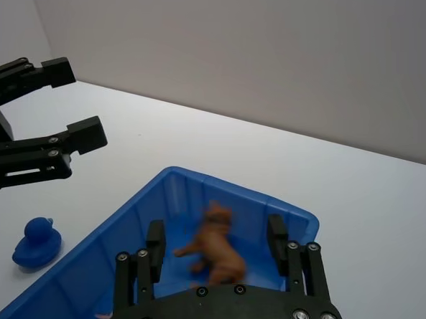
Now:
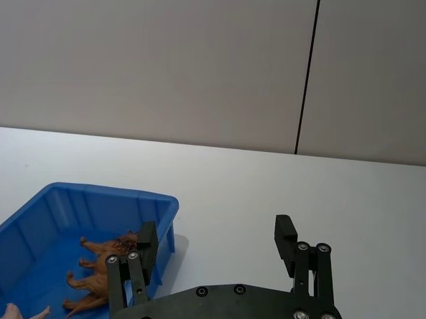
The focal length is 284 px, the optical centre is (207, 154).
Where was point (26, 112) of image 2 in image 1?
[143, 78]
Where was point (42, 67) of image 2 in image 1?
[165, 32]
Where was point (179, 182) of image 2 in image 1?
[301, 183]
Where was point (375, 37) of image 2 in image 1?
out of view
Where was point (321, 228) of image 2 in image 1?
out of view
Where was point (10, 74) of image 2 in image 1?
[134, 38]
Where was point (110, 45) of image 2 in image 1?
[242, 11]
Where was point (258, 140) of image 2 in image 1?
[407, 146]
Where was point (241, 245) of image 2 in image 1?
[386, 290]
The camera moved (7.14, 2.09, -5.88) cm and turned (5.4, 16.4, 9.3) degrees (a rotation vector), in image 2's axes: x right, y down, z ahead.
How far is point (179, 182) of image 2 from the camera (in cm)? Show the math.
Match in image 1: (301, 183)
Lens distortion: small
With the camera's turn undone = (301, 183) rotated by (-5.4, -16.4, -9.3) degrees = (223, 200)
Shift in x = 223 - 179 = 44 px
Pixels from centre = 223 - 207 = 16 px
Depth = (focal length * move right - pixels from centre * move ahead) / shift = (284 * 7.14 - 16 * (-5.88)) / 44 = (2027.76 - (-94.08)) / 44 = 2121.84 / 44 = 48.2 cm
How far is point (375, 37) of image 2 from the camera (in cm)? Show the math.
Match in image 1: out of view, so can't triangulate
Depth by eye ~ 43.0 cm
